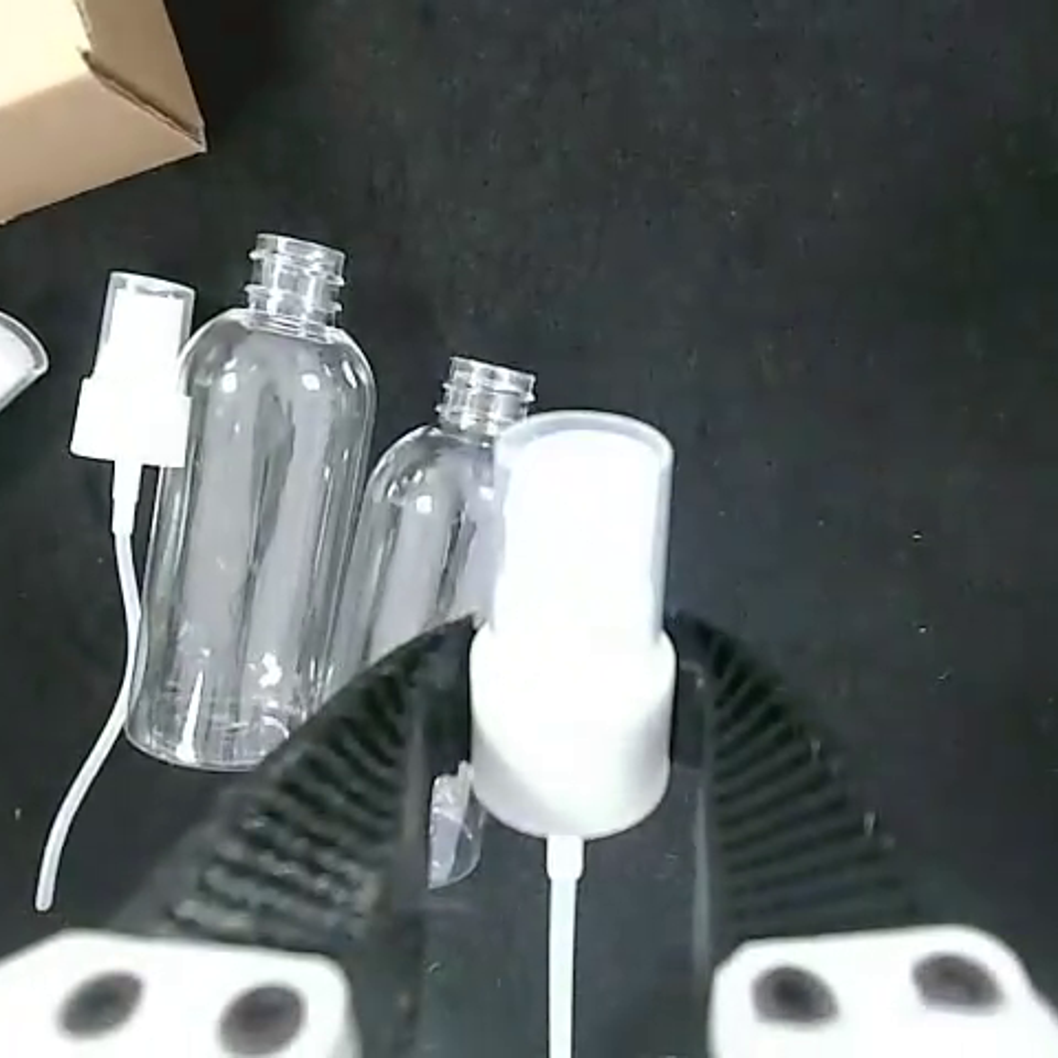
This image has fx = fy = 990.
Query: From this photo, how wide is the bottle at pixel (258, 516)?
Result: About 1.8 in
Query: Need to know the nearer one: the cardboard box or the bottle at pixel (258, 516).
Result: The cardboard box
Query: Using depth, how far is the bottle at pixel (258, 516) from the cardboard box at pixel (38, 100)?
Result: About 3.5 in
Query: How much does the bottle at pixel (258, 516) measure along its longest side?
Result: About 4.7 in
